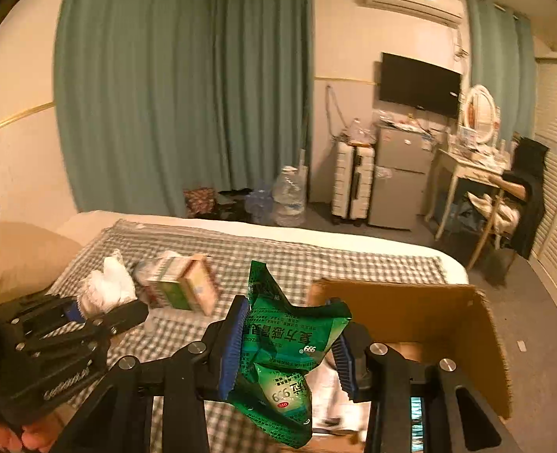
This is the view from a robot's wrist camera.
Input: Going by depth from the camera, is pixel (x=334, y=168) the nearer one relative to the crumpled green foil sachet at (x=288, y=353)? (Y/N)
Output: N
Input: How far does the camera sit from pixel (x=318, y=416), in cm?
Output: 23 cm
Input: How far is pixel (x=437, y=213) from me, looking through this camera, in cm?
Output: 177 cm
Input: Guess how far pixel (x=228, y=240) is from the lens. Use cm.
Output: 63 cm
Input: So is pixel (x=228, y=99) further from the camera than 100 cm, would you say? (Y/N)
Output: Y
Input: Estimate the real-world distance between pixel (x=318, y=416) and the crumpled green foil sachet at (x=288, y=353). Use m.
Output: 0.24 m
